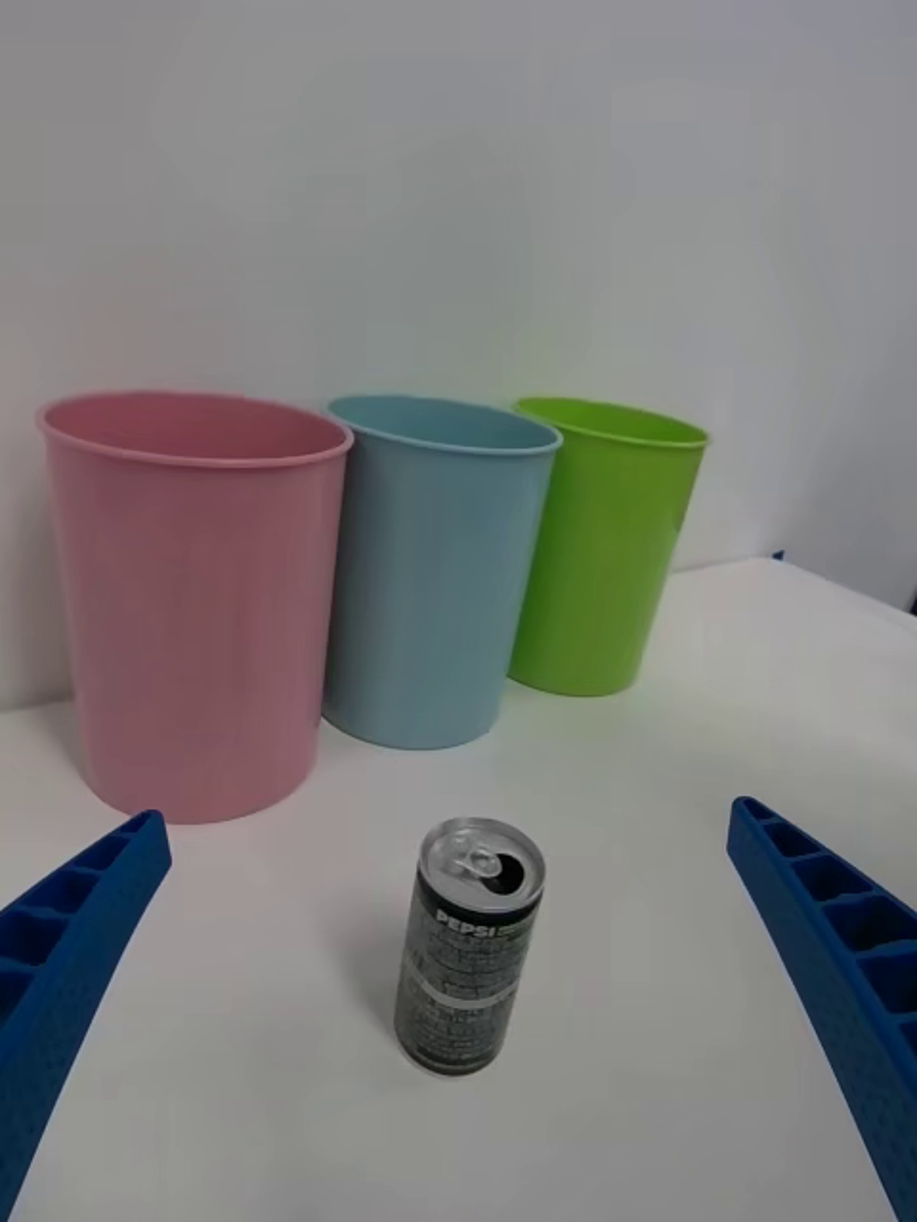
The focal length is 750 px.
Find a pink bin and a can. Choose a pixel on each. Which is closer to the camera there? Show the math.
Pink bin: at (190, 590), depth: about 37.8 cm
Can: at (470, 948), depth: about 29.2 cm
Comparison: 29.2 < 37.8
Closer: can
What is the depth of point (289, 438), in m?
0.480
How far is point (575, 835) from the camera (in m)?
0.481
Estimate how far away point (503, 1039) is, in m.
0.336
